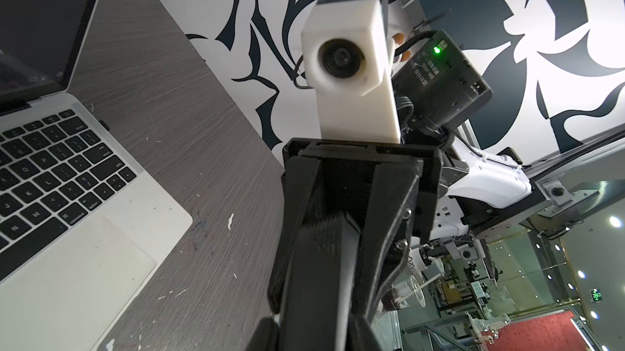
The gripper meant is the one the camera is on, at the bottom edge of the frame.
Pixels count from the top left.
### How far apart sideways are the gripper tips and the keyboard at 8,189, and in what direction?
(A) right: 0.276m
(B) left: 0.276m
(B)

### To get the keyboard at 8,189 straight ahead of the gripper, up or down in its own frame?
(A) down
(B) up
(A)

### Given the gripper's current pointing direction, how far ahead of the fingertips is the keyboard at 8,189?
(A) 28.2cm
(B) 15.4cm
(B)

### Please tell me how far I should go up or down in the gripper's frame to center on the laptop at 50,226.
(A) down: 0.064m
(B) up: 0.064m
(A)

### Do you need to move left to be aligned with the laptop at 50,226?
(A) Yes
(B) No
(A)

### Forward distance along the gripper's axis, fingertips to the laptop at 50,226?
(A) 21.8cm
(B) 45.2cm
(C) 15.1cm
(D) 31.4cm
(C)

